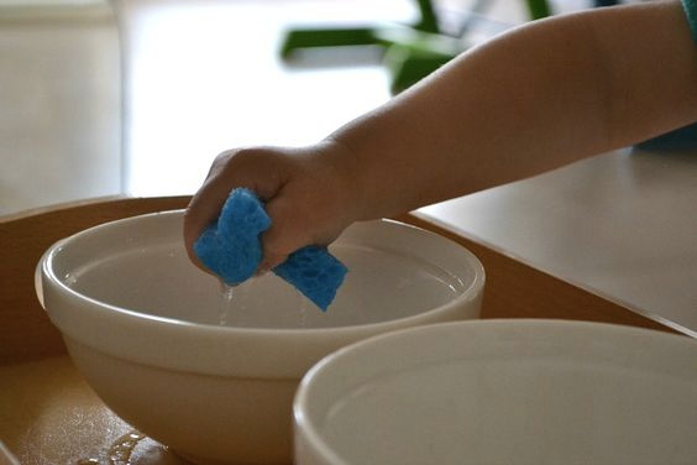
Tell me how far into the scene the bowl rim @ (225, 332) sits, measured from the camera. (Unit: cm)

62.0 cm

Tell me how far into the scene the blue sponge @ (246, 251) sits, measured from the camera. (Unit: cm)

67.2 cm

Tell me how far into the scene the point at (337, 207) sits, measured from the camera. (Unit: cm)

70.9 cm

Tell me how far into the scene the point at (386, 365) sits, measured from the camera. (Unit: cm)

57.5 cm

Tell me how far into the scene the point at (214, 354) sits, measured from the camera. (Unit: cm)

62.1 cm

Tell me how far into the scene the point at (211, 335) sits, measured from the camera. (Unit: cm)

62.1 cm

